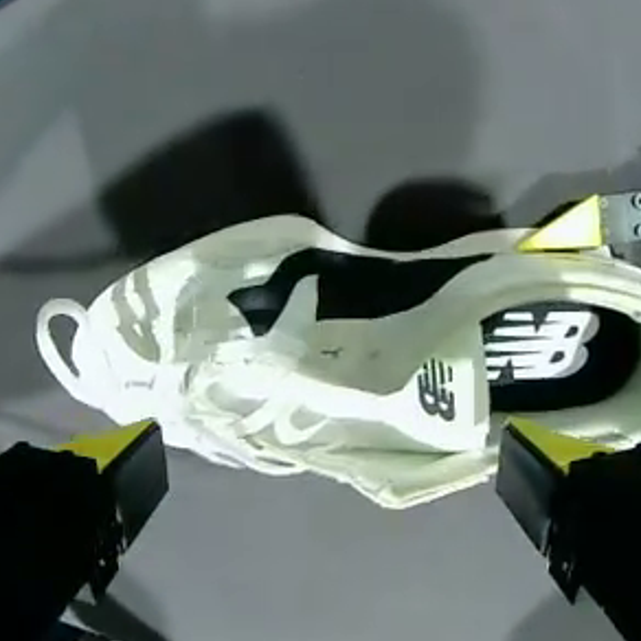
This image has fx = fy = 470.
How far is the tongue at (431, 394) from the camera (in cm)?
15.3
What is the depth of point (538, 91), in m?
0.21
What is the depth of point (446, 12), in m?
0.21
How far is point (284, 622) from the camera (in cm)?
28.1
